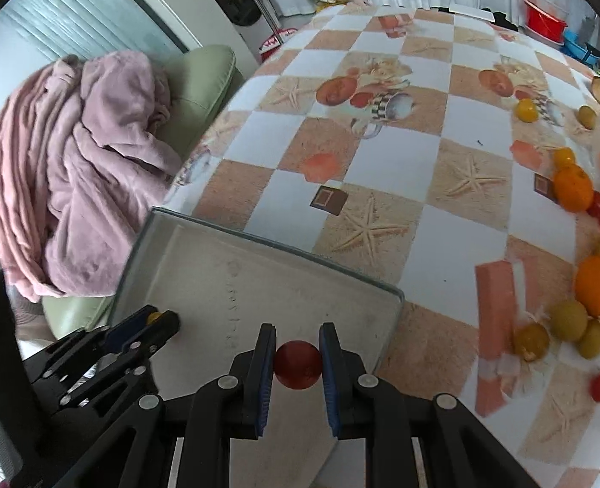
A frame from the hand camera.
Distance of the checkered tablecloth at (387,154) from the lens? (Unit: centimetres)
~18.7 centimetres
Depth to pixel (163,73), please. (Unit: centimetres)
~56.8 centimetres
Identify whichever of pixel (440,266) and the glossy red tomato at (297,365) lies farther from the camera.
Pixel (440,266)
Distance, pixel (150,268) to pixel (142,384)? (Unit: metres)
~0.142 metres
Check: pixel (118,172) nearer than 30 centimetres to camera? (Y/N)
N
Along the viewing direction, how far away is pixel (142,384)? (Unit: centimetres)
~9.9 centimetres
